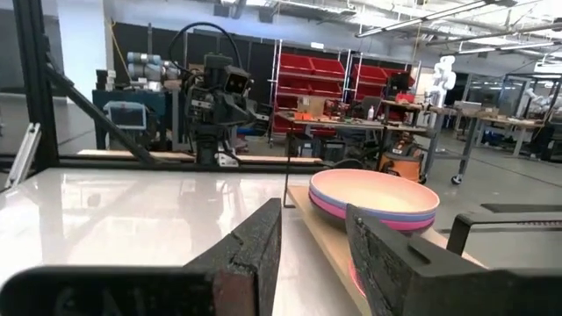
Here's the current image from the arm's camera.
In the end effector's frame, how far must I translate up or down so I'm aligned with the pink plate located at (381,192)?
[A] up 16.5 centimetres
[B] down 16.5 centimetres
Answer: [B] down 16.5 centimetres
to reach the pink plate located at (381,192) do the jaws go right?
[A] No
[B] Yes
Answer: [B] Yes
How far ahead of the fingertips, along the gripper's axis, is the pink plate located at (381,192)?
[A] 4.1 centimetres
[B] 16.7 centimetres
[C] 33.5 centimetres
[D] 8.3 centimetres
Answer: [C] 33.5 centimetres
